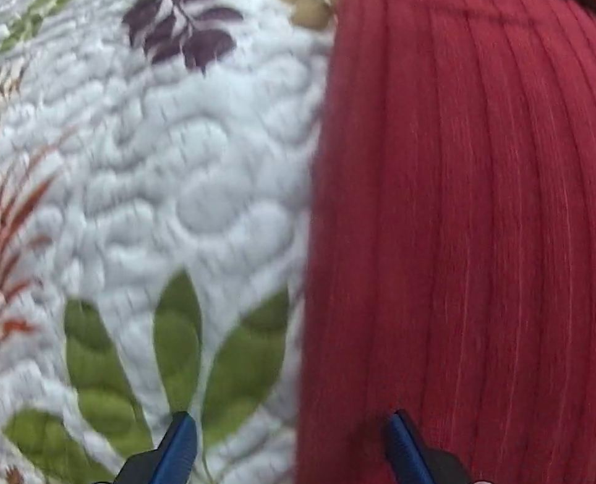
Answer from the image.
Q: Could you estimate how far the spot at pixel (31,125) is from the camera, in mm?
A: About 412 millimeters.
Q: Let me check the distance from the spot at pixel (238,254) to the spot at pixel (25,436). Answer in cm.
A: Around 33.5 centimeters.
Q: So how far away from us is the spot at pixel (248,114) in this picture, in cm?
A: The depth is 35.9 centimeters.
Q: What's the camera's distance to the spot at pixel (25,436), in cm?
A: Somewhere near 30.9 centimeters.
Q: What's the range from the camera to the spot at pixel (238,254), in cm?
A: 32.5 centimeters, roughly.
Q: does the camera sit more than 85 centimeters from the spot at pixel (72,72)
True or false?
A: False
